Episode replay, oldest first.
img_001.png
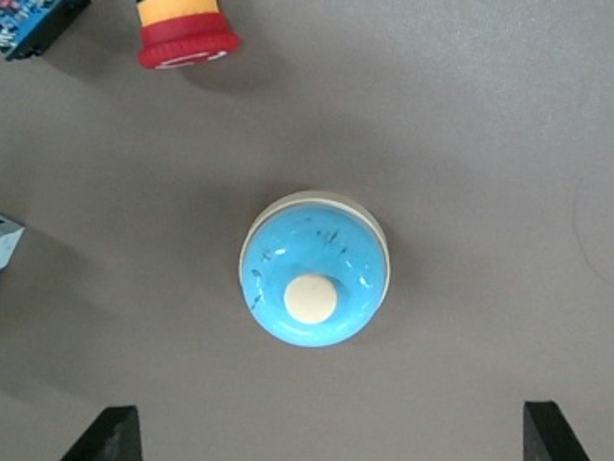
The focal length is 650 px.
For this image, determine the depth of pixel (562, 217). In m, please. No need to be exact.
0.28
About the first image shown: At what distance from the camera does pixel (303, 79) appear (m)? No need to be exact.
0.27
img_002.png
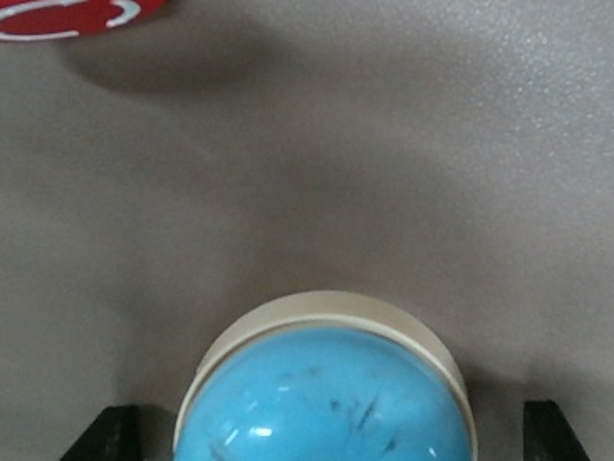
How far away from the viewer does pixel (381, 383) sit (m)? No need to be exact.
0.12
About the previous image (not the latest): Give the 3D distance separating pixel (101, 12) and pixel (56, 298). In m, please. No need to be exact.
0.13
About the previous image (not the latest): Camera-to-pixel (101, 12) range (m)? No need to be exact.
0.26
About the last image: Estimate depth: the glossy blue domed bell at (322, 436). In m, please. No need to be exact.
0.11
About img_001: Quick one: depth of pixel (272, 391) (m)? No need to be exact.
0.31
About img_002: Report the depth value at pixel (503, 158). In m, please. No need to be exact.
0.13
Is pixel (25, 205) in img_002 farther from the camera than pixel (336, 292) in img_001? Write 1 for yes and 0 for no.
0
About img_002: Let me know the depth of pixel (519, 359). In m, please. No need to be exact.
0.14
